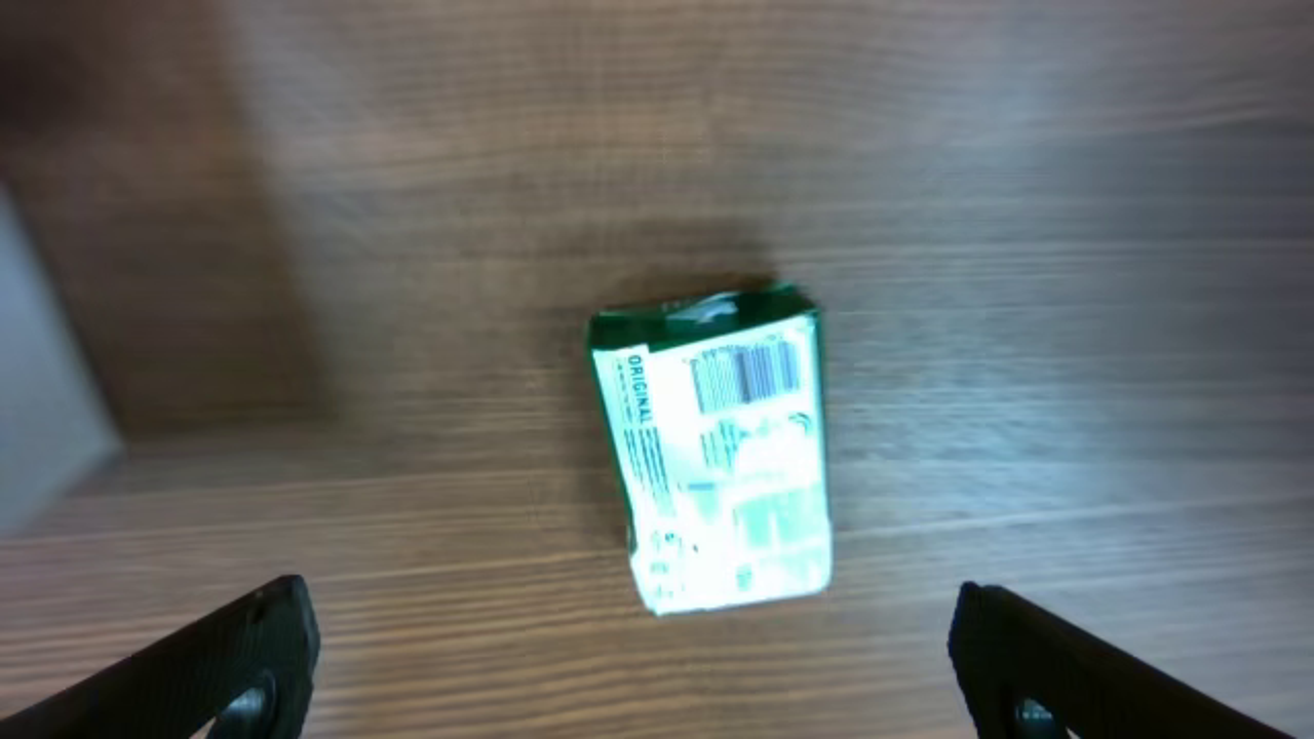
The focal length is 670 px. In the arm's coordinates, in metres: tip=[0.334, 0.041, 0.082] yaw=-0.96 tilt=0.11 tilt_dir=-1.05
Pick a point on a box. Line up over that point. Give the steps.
Box: at (705, 362)
Where the gripper would land: (620, 396)
Gap right in the image ≈ 0.019 m
Gap up in the image ≈ 0.008 m
Image right, in the arm's axes = (cos(yaw), sin(yaw)) = (cos(-0.96), sin(-0.96)) = (0.574, -0.819)
Image up, in the arm's axes = (-sin(yaw), cos(yaw)) = (0.819, 0.574)
Move = gap right * image right + gap up * image up = 0.019 * (0.574, -0.819) + 0.008 * (0.819, 0.574) = (0.017, -0.011) m
Target = tip + move = (0.334, 0.041) + (0.017, -0.011) = (0.351, 0.030) m
Distance to move = sqrt(0.017^2 + (-0.011)^2) = 0.02025 m
Lined up already (within 0.02 m)? 0.02025 >= 0.02, so no
